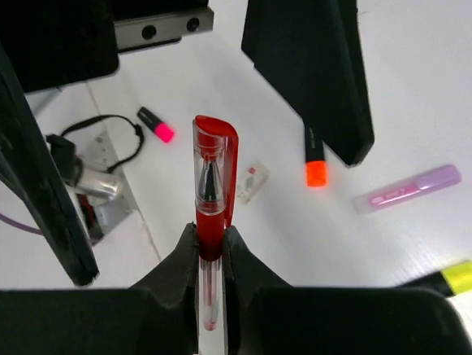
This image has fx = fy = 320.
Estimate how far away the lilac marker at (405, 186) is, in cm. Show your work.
True size ≈ 2.6 cm
Edge pixels: (403, 179), (410, 199)
Size in pixels = √((410 - 403)² + (199 - 179)²) = 21 px
Distance from the camera = focal length · true size / size in pixels = 320 · 2.6 / 21 = 39.6 cm
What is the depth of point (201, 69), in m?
0.58
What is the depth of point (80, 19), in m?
0.10
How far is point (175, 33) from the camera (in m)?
0.14
